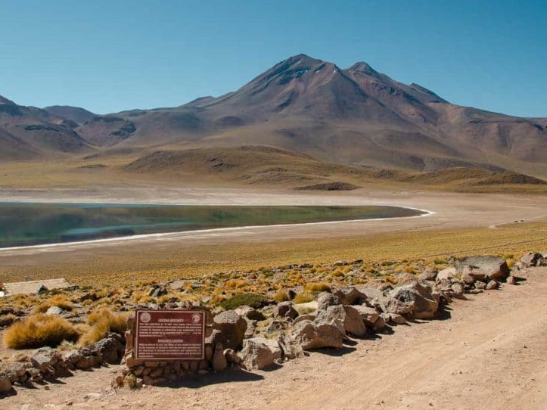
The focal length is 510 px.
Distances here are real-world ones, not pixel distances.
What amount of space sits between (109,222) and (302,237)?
24.9 meters

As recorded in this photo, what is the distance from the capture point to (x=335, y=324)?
9.46 m

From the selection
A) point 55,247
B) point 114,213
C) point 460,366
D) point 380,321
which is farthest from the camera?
point 114,213

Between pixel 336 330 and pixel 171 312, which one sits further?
pixel 336 330

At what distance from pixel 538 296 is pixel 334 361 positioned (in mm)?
7347

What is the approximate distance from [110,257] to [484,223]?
125 ft

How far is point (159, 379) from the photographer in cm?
789

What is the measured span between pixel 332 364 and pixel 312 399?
1.49 metres

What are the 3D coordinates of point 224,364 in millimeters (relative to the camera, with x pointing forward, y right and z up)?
(8319, -806, -2587)

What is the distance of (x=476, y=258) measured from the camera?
56.5 ft

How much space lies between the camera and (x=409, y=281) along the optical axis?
15502 mm

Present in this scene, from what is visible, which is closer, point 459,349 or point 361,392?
point 361,392

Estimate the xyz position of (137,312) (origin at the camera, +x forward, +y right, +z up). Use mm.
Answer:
(7721, -2087, -1640)

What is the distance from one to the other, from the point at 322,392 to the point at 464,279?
8.43 m

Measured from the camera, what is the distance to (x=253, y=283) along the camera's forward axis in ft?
61.5

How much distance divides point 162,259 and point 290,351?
22.7m

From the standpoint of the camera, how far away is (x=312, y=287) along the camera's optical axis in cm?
1565

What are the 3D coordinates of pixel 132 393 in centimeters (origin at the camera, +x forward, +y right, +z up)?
(749, -208, -279)

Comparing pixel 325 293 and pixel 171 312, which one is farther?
pixel 325 293

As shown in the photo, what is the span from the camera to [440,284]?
13829 mm

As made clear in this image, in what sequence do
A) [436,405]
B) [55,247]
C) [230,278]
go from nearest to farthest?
[436,405], [230,278], [55,247]

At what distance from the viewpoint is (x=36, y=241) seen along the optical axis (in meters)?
40.5

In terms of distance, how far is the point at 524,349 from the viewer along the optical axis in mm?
9004
